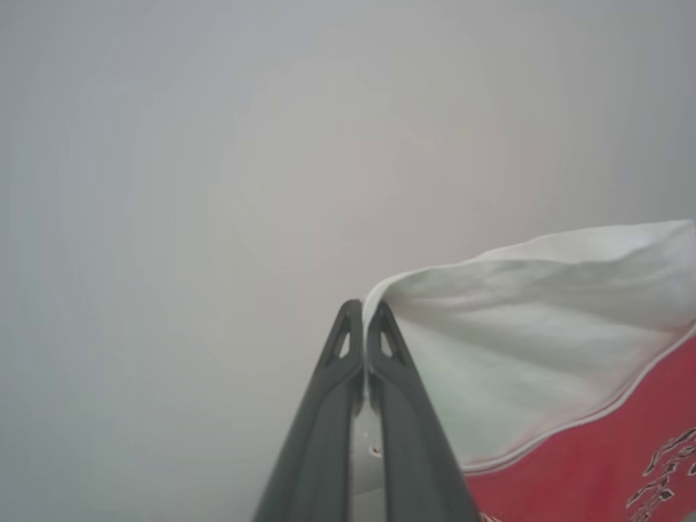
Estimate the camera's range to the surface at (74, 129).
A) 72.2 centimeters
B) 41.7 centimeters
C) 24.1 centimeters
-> B
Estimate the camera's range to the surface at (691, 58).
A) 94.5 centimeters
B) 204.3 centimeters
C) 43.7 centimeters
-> C
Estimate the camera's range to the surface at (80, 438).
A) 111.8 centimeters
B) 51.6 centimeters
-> B
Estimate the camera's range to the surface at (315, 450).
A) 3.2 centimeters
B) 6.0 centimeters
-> B
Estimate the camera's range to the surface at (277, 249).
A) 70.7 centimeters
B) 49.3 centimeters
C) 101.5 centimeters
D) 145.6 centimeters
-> B
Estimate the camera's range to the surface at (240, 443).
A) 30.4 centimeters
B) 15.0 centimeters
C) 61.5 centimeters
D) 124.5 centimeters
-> C
